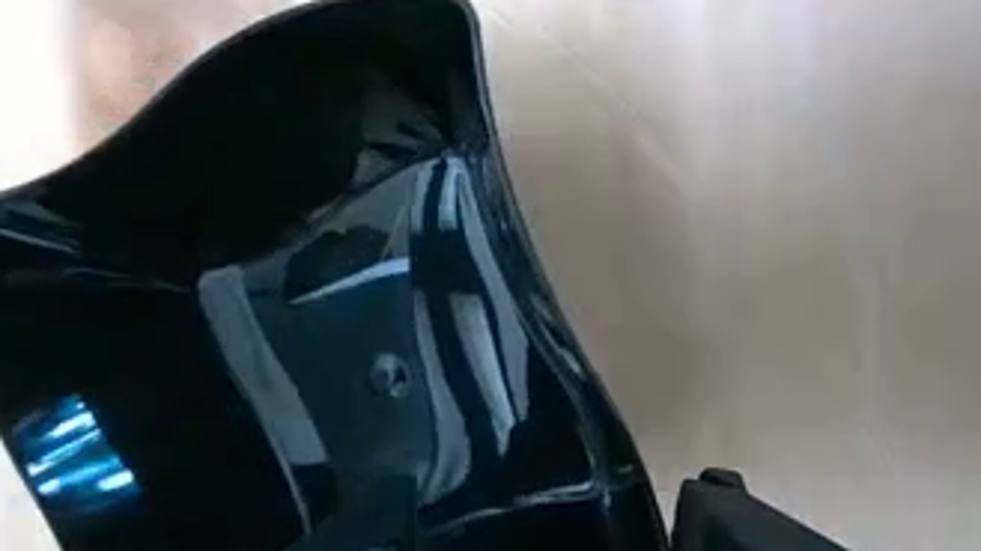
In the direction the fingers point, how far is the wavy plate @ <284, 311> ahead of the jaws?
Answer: 1.3cm
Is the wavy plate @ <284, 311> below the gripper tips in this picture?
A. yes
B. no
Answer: B
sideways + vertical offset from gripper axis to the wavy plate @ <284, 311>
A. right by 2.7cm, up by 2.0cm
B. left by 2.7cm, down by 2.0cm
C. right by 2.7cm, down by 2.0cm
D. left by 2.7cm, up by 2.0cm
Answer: D
